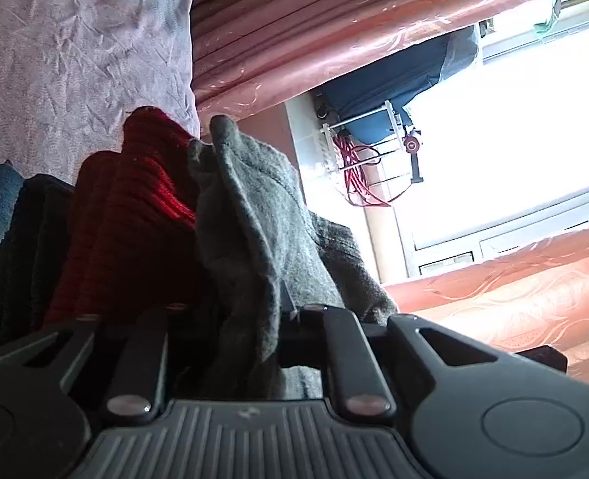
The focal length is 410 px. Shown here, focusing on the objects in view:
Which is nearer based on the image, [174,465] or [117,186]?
[174,465]

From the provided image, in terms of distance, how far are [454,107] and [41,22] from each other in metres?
1.757

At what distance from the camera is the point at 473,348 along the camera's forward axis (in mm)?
82

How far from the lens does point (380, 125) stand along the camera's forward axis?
1.483 m

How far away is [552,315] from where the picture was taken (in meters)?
0.792

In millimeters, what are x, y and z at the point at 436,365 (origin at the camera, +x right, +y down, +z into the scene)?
(28, 25, 75)

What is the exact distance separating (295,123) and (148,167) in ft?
3.780

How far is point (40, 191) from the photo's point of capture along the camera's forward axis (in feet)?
0.602

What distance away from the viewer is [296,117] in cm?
128.5

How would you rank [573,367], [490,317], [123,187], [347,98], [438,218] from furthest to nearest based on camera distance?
[438,218] → [347,98] → [490,317] → [573,367] → [123,187]

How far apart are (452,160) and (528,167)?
369mm

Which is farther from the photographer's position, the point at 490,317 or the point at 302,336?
the point at 490,317

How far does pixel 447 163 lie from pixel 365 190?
425 millimetres

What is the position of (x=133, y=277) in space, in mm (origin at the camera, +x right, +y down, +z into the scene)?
(-58, 15, 139)

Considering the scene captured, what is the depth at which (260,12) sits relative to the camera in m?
1.111

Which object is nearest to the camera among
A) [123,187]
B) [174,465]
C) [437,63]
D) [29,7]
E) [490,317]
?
[174,465]

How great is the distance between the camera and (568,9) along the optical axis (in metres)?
1.436

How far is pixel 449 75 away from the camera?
128.5cm

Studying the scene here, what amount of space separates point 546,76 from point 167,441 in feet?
6.935

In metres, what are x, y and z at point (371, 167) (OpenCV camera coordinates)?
(0.349, -0.316, 1.800)

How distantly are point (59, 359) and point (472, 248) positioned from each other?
1790 millimetres

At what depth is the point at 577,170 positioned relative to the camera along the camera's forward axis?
4.921ft

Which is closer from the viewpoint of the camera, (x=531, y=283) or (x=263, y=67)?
(x=531, y=283)
